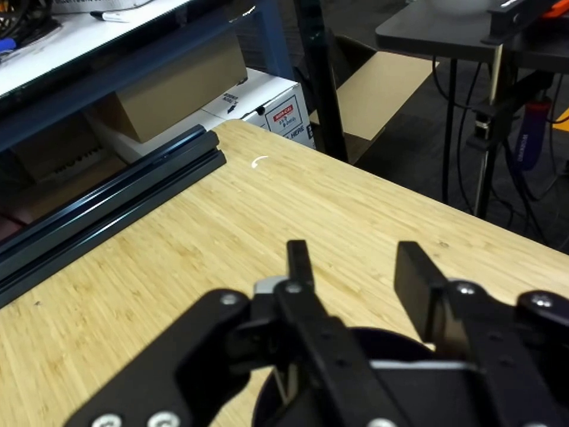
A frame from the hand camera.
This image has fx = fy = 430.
What depth would a depth sensor at the camera report for the spot at pixel (x=57, y=251)? Round it. 47 centimeters.
Of the spot at pixel (x=349, y=284) and the spot at pixel (x=419, y=99), which has the smaller depth? The spot at pixel (x=349, y=284).
the spot at pixel (x=295, y=299) or the spot at pixel (x=75, y=244) nearer to camera The spot at pixel (x=295, y=299).
I'd like the distance from the camera to the spot at pixel (x=198, y=158). Round it. 54 centimeters.
